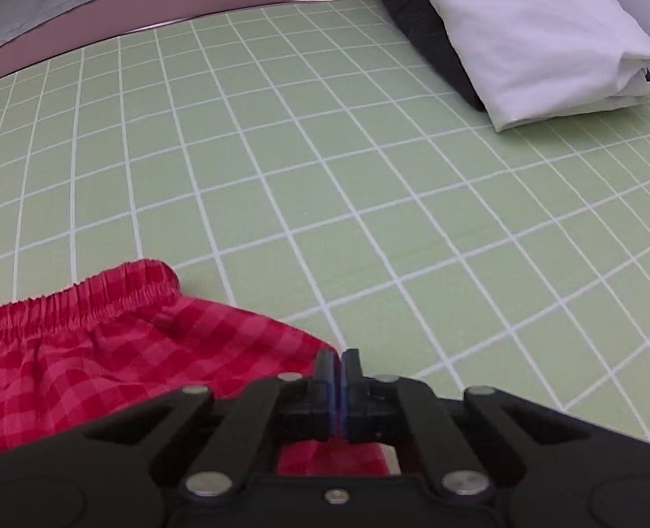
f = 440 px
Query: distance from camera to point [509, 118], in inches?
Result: Estimated at 10.3in.
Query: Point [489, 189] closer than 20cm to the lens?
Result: No.
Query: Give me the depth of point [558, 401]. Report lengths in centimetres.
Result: Somewhere near 16.9cm.
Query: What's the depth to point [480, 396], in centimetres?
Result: Approximately 8.6cm.
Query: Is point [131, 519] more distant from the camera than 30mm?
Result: Yes.
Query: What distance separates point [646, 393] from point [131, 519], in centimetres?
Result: My estimate is 22.4cm.
